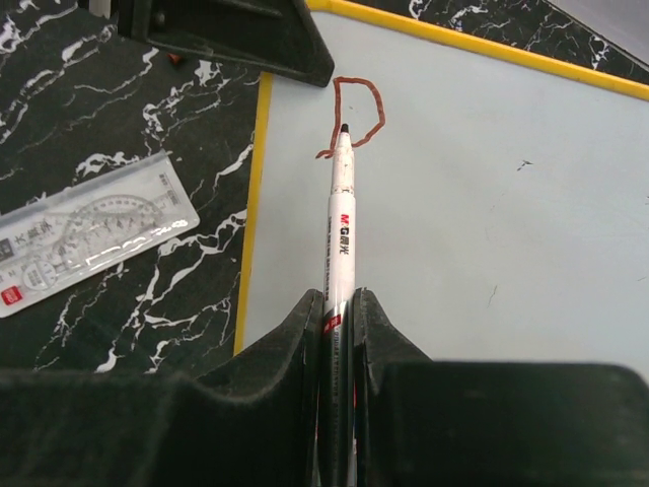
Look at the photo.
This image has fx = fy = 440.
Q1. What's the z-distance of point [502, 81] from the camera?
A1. around 7.7 inches

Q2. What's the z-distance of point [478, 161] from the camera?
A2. around 8.7 inches

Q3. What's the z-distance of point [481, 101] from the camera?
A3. around 8.0 inches

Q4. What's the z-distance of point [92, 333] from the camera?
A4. around 14.7 inches

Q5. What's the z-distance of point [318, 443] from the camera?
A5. around 4.3 inches

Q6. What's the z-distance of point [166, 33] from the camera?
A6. around 6.9 inches

